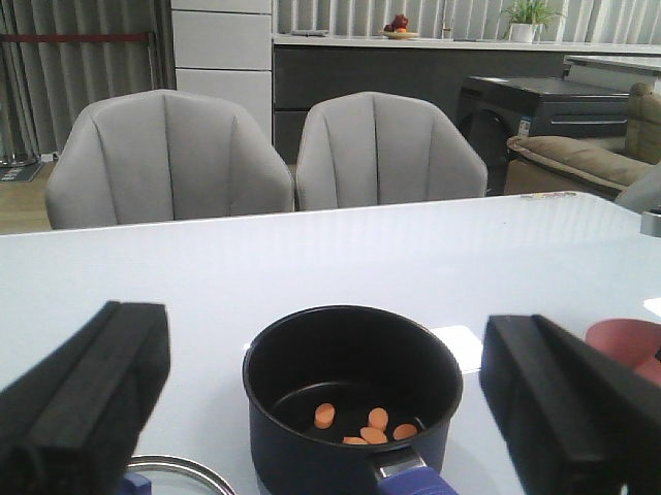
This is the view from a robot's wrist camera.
Please give distance of the surface at (572, 347) from the surface at (540, 419).
1.5 centimeters
Roughly how far is the surface at (436, 435) from the surface at (153, 166) in the actual scene?
94.0 centimeters
Estimate how far from the lens the surface at (580, 91) is.
208.0 centimeters
Camera distance of the surface at (153, 166)?
111.6 centimeters
